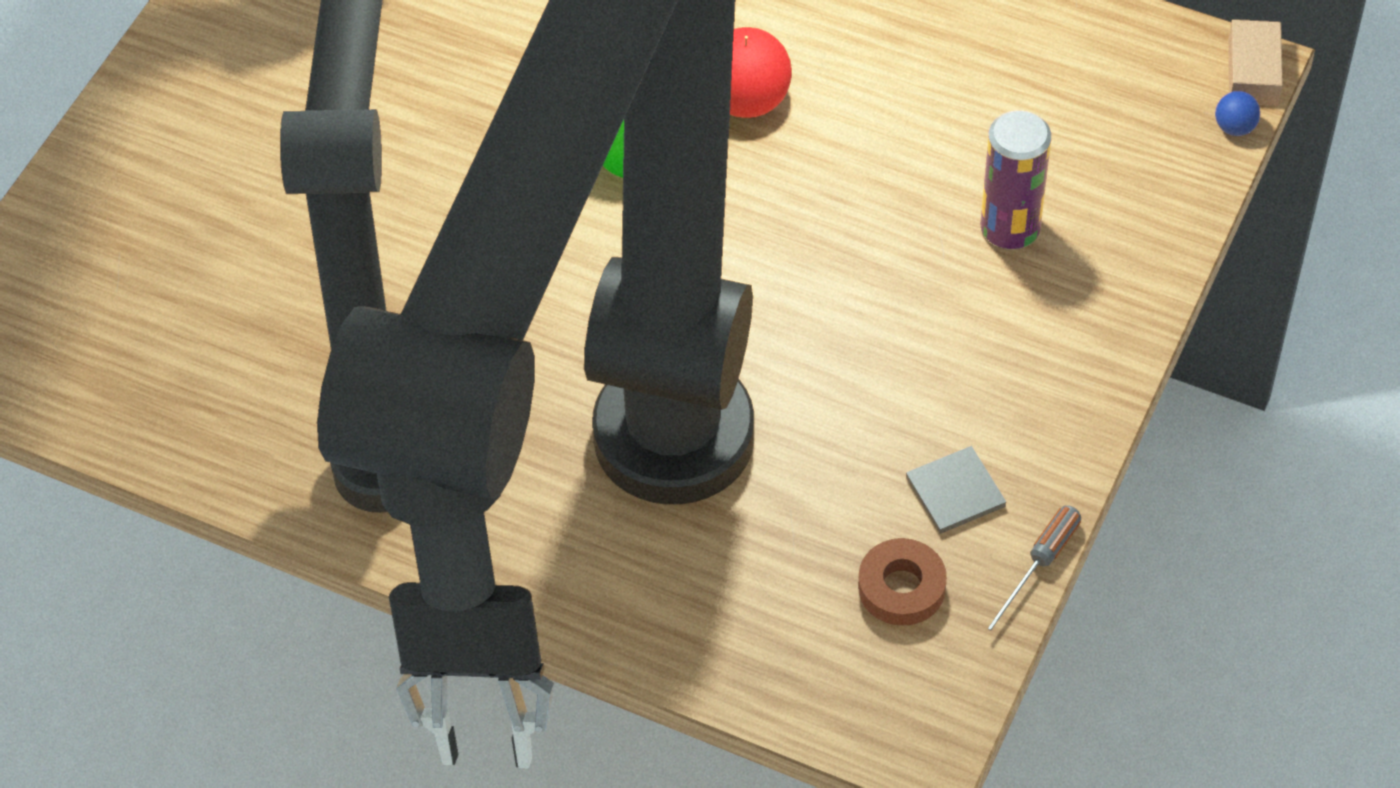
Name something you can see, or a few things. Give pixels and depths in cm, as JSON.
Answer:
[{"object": "ball", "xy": [1237, 113], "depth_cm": 270.5}, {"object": "can", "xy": [1015, 179], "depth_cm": 258.3}]

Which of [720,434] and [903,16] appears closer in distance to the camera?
[720,434]

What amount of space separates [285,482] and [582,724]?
85.1cm

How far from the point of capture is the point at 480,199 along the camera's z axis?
1965 millimetres

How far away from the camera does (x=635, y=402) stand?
247.3 cm

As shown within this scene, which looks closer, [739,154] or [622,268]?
[622,268]

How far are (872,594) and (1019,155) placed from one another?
39.7cm

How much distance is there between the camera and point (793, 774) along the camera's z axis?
2411 millimetres

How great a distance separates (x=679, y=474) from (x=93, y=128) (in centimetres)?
66.8

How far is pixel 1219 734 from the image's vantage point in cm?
329.8

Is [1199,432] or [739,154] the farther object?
[1199,432]

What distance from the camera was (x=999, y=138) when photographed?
2568 millimetres

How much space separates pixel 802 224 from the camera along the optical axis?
269.0 centimetres

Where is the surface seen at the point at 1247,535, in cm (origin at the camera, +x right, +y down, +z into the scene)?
(61.6, 15.9, 343.8)

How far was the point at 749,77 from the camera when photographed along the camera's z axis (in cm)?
270.1

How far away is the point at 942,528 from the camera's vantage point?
250.2 centimetres

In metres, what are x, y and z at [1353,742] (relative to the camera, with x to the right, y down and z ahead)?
(0.703, 0.375, 3.289)

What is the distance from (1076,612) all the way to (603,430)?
3.323 feet
